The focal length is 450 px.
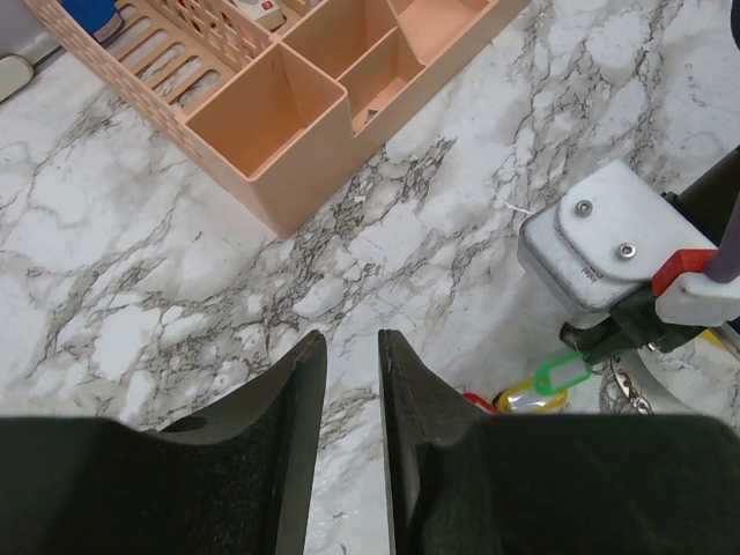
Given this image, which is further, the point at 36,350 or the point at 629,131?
the point at 629,131

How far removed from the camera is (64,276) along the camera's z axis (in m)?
0.343

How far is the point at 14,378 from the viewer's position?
1.055 ft

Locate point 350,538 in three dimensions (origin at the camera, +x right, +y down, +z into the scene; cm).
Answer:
(-1.5, 16.0, 28.3)

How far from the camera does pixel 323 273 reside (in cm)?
33.4

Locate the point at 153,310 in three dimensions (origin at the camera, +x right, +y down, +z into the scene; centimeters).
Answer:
(-16.3, 2.0, 33.2)

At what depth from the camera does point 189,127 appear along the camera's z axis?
0.908 feet

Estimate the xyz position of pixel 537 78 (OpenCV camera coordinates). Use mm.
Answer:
(136, -172, 376)

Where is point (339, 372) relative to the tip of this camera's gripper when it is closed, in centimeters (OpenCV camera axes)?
(-1.7, 4.3, 16.4)

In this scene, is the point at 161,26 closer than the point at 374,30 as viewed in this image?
No

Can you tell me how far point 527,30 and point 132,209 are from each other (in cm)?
36.5

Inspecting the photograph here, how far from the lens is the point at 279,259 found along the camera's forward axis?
33.9cm

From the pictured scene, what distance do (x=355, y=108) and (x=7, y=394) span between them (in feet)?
1.076

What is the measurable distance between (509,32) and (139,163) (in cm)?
33.4

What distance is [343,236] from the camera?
1.123ft

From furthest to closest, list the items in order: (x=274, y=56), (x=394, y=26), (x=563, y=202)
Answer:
1. (x=394, y=26)
2. (x=274, y=56)
3. (x=563, y=202)

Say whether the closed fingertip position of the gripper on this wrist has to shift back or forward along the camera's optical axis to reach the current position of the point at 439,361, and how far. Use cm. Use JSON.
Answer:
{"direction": "forward", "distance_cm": 16.3}

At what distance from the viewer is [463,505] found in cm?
4.2

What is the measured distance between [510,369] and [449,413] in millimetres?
245

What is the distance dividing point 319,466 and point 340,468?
1.4 centimetres

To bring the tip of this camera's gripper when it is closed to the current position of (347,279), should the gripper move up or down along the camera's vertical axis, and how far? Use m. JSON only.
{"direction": "up", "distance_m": 0.022}

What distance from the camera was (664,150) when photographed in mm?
352

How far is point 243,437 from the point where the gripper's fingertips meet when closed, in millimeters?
86

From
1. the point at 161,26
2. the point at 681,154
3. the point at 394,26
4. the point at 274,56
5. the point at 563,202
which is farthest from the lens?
the point at 161,26

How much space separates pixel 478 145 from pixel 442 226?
0.076m

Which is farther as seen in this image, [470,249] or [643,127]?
[643,127]

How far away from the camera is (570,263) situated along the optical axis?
0.149 metres
